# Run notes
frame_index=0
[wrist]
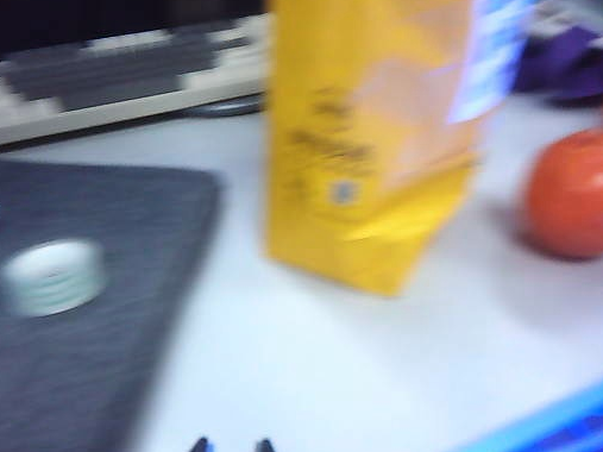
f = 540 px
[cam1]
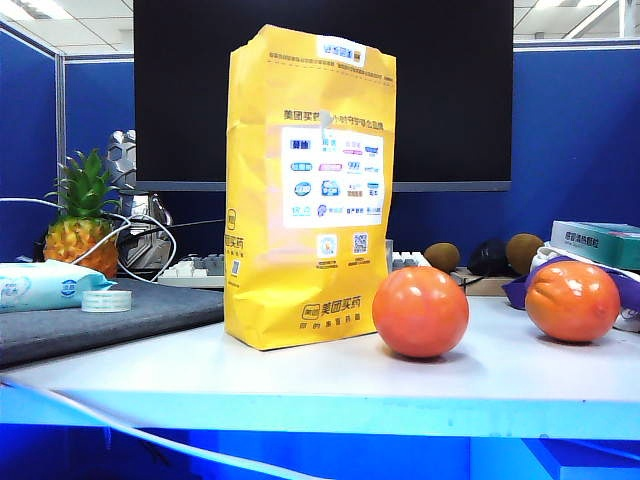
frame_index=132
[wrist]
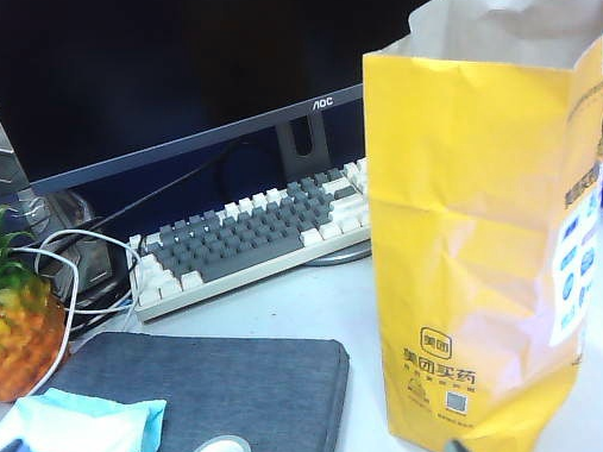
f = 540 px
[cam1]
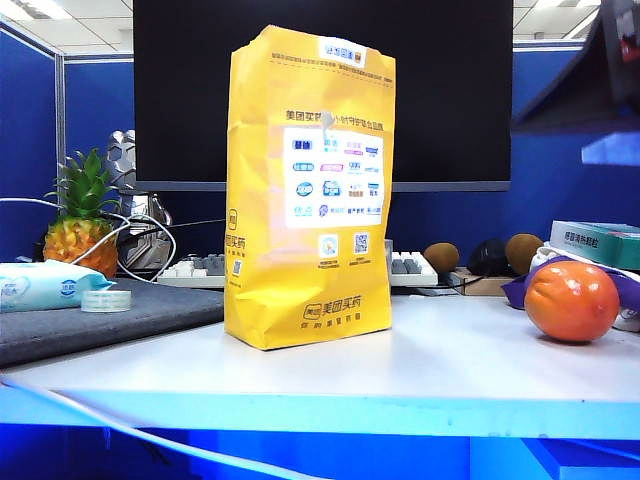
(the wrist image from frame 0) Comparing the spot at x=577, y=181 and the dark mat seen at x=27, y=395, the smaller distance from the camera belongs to the dark mat seen at x=27, y=395.
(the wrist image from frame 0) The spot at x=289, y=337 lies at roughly 11.8 inches from the camera.
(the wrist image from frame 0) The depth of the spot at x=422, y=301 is 12.8 inches.
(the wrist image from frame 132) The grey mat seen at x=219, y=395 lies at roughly 17.5 inches from the camera.
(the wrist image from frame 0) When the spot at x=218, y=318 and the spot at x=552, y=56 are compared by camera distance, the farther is the spot at x=552, y=56.
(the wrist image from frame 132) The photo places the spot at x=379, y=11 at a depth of 22.5 inches.
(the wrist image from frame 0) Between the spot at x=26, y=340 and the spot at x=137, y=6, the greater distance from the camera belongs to the spot at x=137, y=6.
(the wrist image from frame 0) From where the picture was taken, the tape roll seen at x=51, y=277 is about 11.2 inches away.
